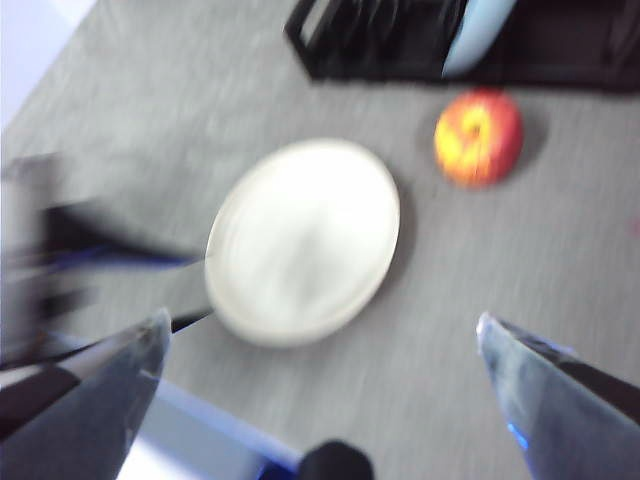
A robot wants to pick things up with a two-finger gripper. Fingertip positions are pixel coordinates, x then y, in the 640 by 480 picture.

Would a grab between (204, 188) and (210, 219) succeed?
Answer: No

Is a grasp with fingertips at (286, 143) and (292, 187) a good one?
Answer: Yes

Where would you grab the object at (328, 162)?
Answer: [[346, 184], [375, 155]]

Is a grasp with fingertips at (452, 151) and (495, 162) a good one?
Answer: No

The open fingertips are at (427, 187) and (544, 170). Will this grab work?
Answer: No

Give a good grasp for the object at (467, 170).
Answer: [[424, 157], [536, 133]]

